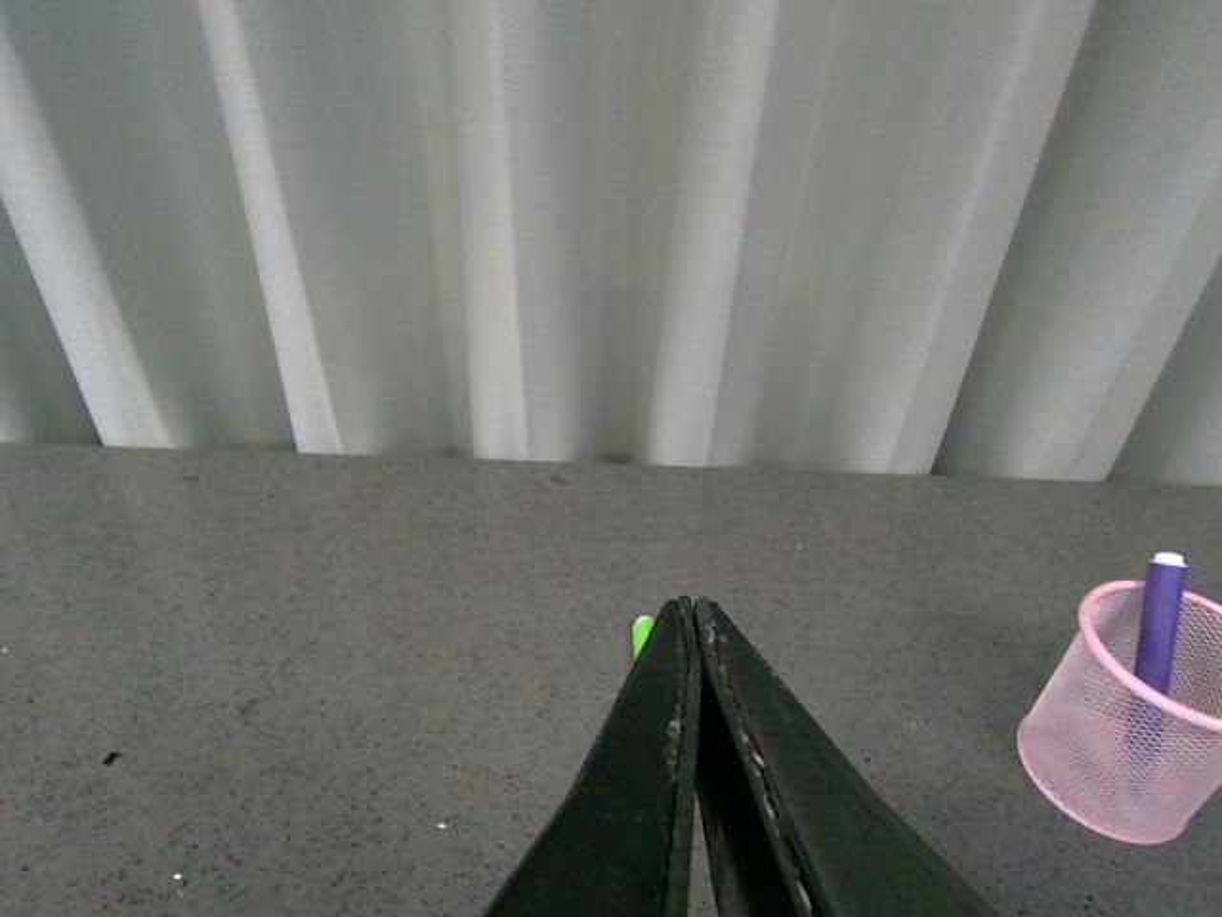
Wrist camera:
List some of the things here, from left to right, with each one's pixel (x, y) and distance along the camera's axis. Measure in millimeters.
- pink mesh cup: [1129, 761]; 345 mm
- purple marker: [1167, 572]; 363 mm

